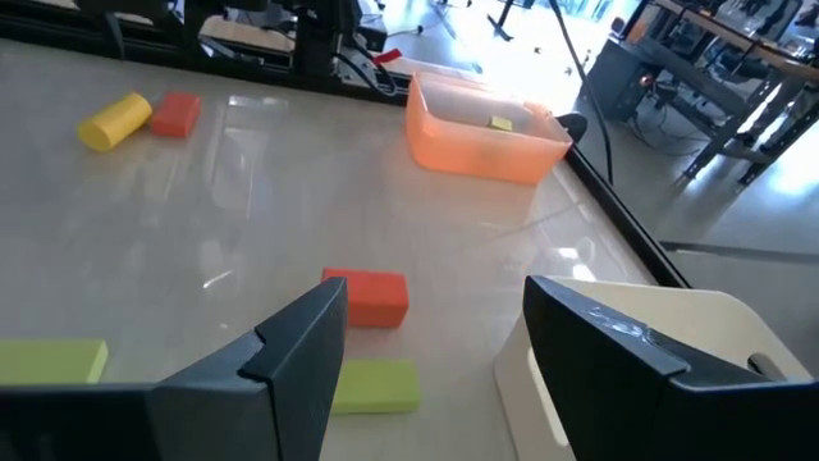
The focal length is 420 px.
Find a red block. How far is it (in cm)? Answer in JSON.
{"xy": [376, 288], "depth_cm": 28.9}
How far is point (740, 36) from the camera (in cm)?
255.1
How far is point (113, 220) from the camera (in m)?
0.310
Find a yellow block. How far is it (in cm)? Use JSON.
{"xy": [115, 122], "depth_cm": 35.4}
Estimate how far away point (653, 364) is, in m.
0.063
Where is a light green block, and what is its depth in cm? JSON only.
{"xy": [376, 389], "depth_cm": 25.2}
